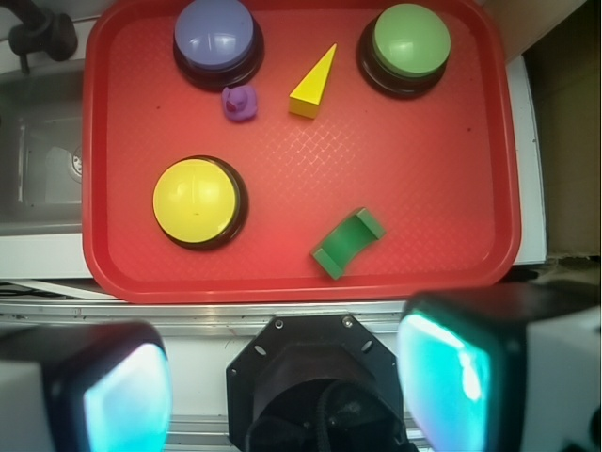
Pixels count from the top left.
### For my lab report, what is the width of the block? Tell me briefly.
Best guess: 3.1 centimeters.

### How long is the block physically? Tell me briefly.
About 6.0 centimeters, I think.

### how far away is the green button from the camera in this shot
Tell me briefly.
I'd say 26.8 centimeters.

